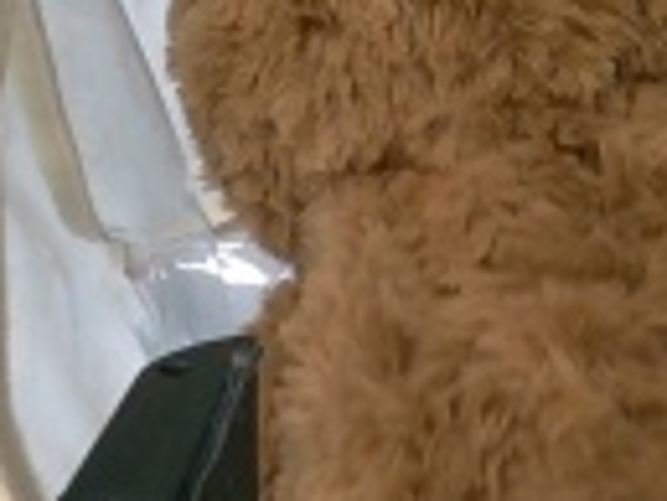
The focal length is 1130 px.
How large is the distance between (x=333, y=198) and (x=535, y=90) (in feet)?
0.14

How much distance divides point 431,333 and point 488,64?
5.2 cm

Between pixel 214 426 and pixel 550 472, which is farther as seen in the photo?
pixel 550 472

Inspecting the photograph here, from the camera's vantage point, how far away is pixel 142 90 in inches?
16.18

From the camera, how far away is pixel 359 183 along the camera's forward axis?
0.21 m

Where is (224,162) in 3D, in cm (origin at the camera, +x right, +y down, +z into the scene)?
(-2.2, -1.8, 24.0)

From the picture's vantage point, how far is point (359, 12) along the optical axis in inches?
8.21

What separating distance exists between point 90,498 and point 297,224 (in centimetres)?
15.6

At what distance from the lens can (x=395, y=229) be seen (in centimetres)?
19.9

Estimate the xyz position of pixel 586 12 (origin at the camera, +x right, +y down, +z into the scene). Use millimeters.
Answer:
(45, -42, 200)

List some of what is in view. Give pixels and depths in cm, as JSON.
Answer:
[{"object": "plush", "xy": [504, 111], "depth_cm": 19.9}]

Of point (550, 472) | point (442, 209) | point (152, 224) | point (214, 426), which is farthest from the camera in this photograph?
point (152, 224)

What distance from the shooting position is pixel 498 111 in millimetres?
199

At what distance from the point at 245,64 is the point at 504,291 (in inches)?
3.02

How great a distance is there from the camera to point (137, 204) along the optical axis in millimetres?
392

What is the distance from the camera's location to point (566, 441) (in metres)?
0.16

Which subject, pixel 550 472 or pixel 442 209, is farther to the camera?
pixel 442 209

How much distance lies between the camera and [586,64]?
0.652 ft
